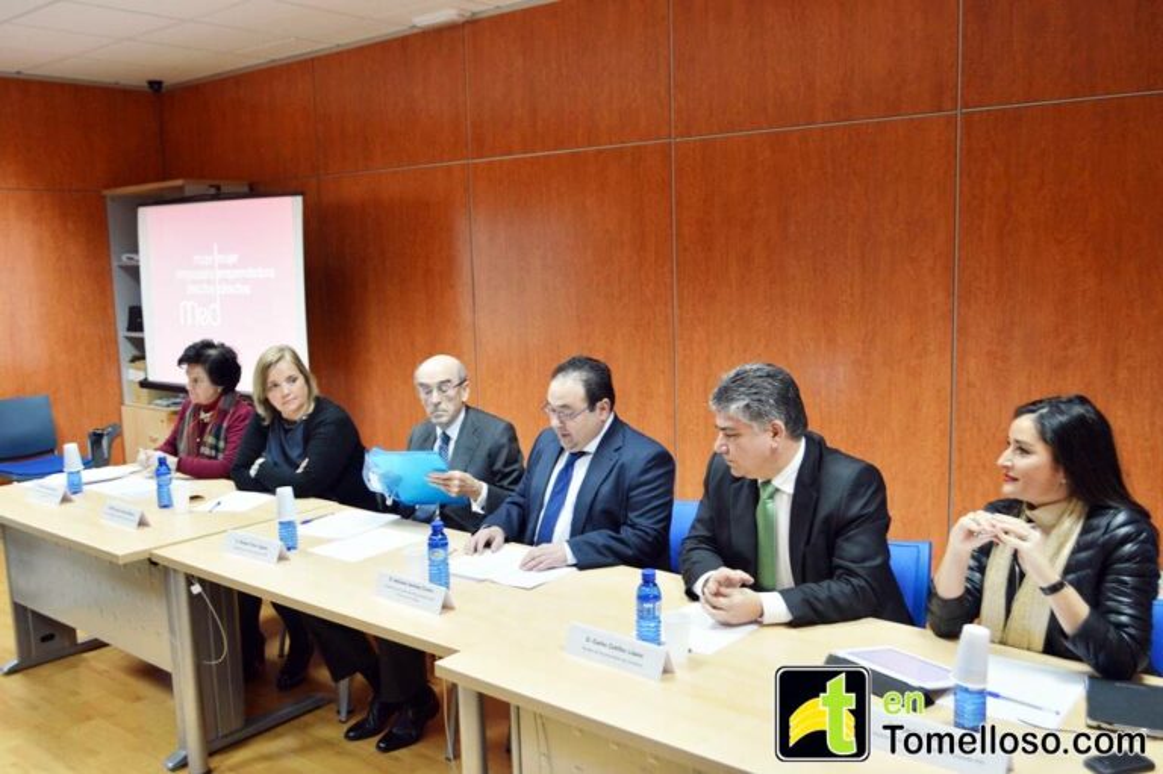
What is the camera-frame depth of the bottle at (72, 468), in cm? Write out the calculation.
Edge pixels: (69, 442), (77, 494)
Physical span parallel to the image plane ~ 21.1 cm
Span in the image = sqrt((77 - 69)**2 + (494 - 442)**2) = 53 px
Focal length ~ 1060 px
Depth = focal length * physical span / span in the image = 1060 * 21.1 / 53 = 422.0 cm
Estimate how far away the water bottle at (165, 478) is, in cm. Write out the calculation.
Edge pixels: (161, 453), (165, 509)
Physical span parallel to the image plane ~ 19.6 cm
Span in the image = sqrt((165 - 161)**2 + (509 - 453)**2) = 56 px
Depth = focal length * physical span / span in the image = 1060 * 19.6 / 56 = 371.0 cm
